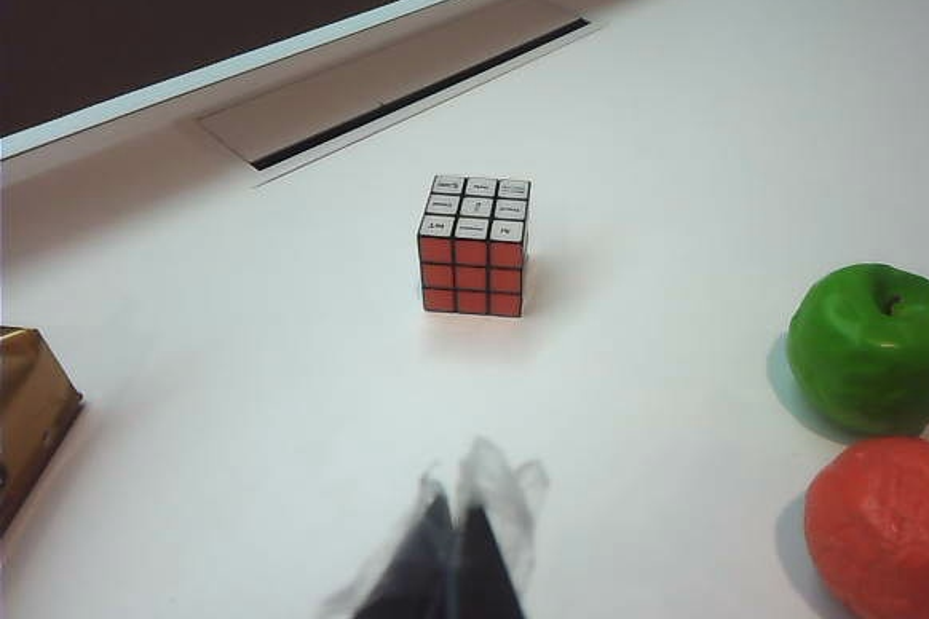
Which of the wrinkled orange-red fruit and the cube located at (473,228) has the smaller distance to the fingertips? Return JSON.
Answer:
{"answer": "wrinkled orange-red fruit"}
